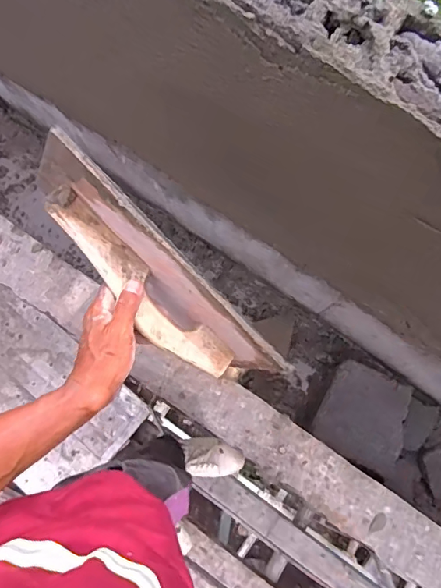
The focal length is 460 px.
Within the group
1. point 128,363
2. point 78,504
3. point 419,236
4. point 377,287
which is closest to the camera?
point 128,363

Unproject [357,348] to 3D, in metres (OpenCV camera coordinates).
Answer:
(0.300, 0.119, 1.009)

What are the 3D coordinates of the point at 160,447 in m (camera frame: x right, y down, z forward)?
(-0.136, 0.349, 1.048)

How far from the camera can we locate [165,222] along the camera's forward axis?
1.068 meters

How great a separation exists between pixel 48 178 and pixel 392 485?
83.8 centimetres

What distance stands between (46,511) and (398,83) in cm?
54.5

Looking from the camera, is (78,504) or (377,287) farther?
(377,287)

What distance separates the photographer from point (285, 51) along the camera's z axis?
0.421 meters

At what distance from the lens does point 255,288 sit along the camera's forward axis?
1.047 meters

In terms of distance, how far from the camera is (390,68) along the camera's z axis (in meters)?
0.393

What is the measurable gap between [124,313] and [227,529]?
1.836 meters

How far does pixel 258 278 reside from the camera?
1039 millimetres

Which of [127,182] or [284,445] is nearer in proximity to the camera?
[284,445]

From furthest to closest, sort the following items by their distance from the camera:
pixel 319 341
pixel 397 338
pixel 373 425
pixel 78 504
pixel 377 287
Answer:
pixel 319 341
pixel 373 425
pixel 397 338
pixel 377 287
pixel 78 504

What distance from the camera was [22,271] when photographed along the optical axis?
2.514 ft

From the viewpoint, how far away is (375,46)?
1.294 ft

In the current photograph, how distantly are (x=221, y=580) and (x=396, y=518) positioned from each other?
0.803m

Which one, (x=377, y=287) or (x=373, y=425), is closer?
(x=377, y=287)

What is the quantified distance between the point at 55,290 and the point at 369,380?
608mm

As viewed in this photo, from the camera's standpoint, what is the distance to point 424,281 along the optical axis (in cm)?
68.0

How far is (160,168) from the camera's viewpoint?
2.727ft

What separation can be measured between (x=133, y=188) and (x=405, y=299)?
1.959 ft

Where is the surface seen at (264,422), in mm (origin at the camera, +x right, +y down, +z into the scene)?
(69, 201, 720)
